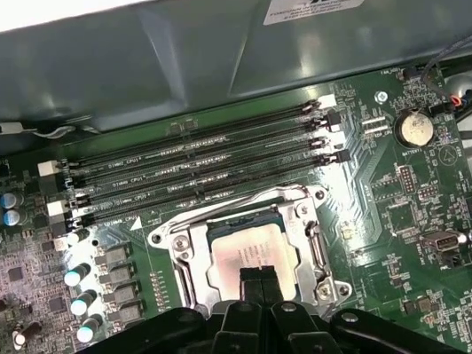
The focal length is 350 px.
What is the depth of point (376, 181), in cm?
20.6
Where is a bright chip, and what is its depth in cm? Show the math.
Location: (259, 247)
Edges: (213, 262), (296, 261)
Apparent span = √((296 - 213)² + (262 - 261)²) = 83 px
True span ≈ 4.5 cm
Distance from the camera = focal length · true span / apparent span = 350 · 4.5 / 83 = 19.0 cm
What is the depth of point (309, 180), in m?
0.202
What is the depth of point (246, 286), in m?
0.138
